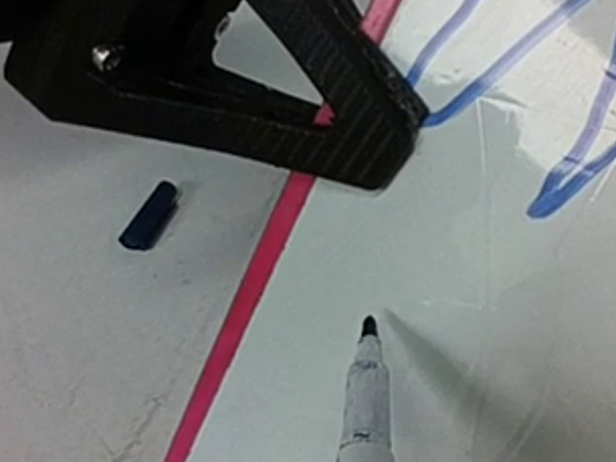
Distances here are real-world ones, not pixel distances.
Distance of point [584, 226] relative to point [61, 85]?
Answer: 4.4 inches.
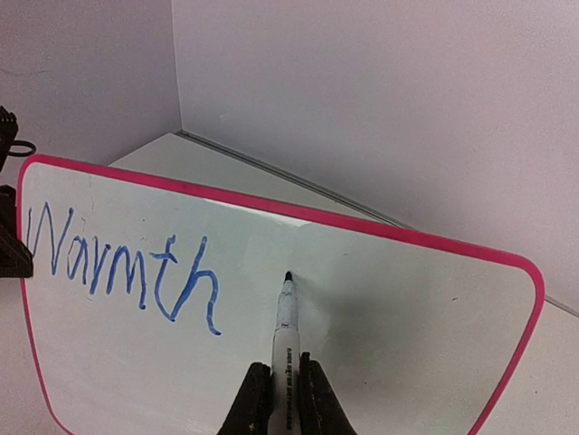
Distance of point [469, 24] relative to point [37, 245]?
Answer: 20.8 inches.
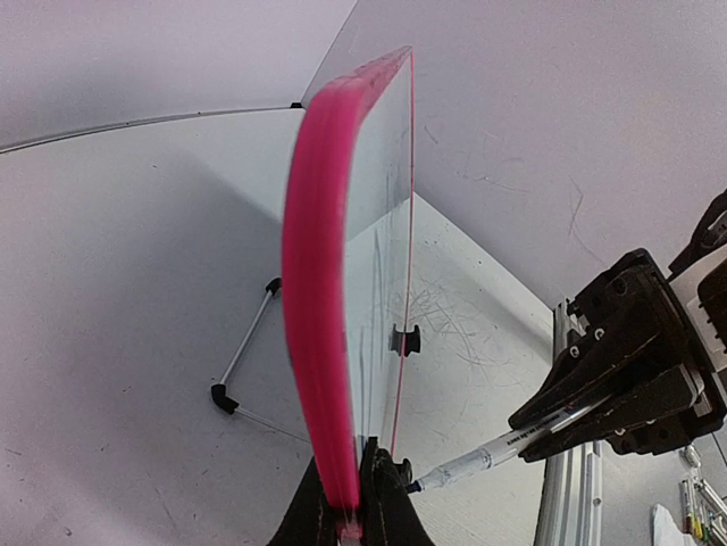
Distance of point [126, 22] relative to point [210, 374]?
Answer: 17.3 inches.
